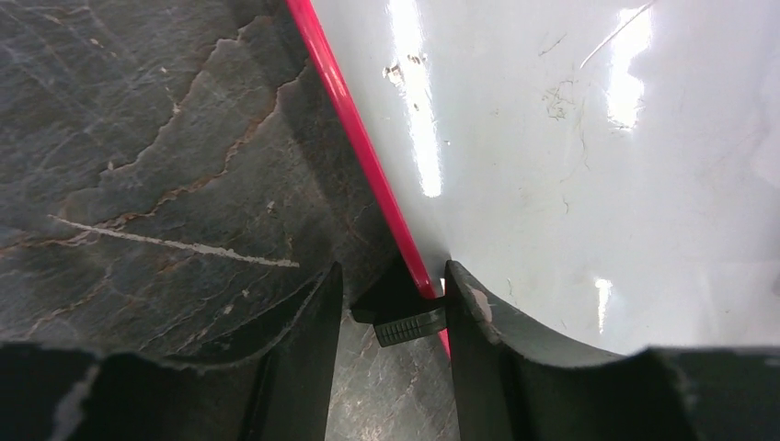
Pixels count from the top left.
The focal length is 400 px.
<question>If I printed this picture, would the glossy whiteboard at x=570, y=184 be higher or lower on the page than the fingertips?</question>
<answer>higher</answer>
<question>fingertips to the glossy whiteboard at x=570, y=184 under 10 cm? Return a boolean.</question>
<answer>true</answer>
